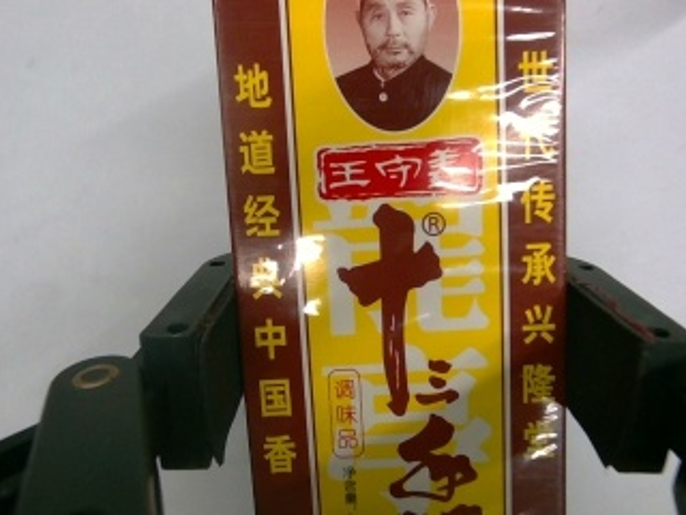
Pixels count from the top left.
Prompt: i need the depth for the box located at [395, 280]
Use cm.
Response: 7.4 centimeters

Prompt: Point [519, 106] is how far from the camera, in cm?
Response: 7.0 centimeters

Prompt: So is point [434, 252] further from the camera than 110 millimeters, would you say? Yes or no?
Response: No

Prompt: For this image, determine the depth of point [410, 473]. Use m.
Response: 0.077 meters

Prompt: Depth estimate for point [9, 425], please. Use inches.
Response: 5.3 inches

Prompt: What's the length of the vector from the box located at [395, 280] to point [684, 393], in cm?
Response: 4.4 centimeters

